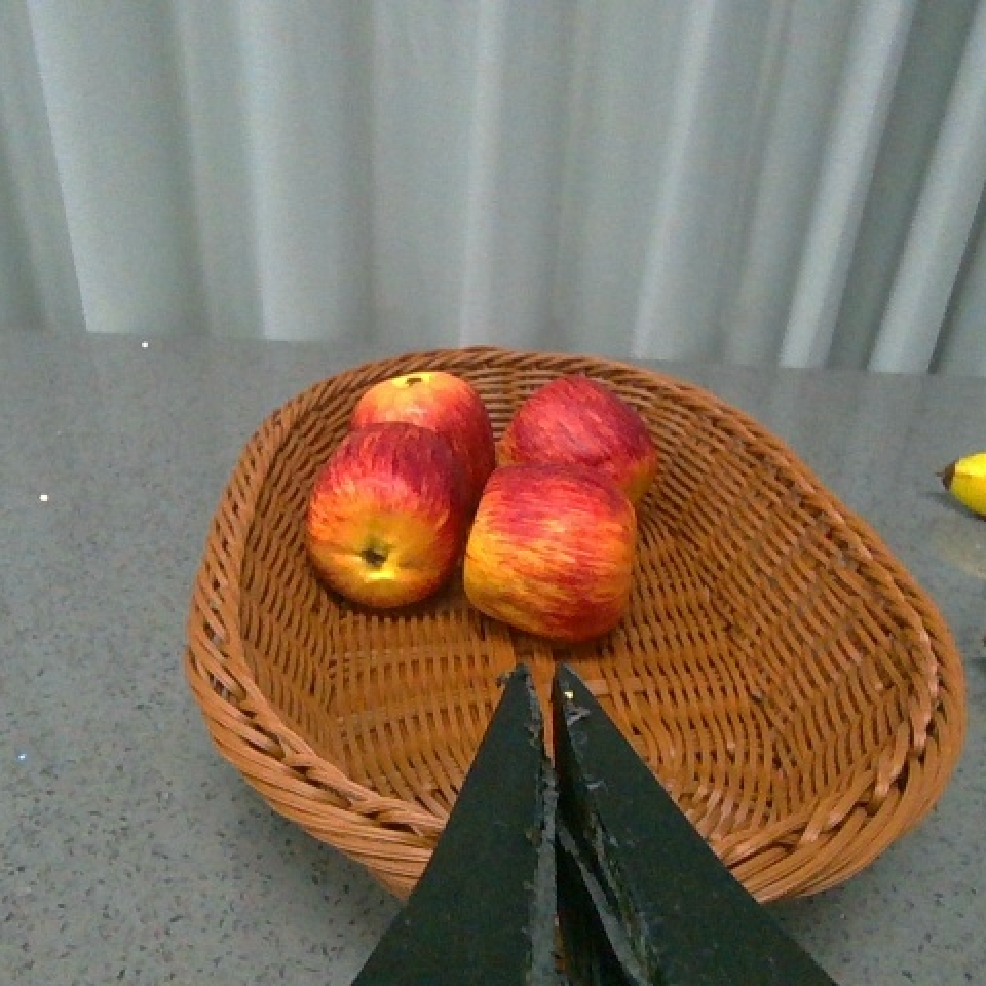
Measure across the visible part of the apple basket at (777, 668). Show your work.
True size: about 22.9 cm
Edges: (190, 619), (946, 628)
Apparent size = sqrt((946 - 190)^2 + (628 - 619)^2) = 756 px
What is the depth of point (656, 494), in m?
0.42
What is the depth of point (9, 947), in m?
0.22
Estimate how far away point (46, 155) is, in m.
0.63
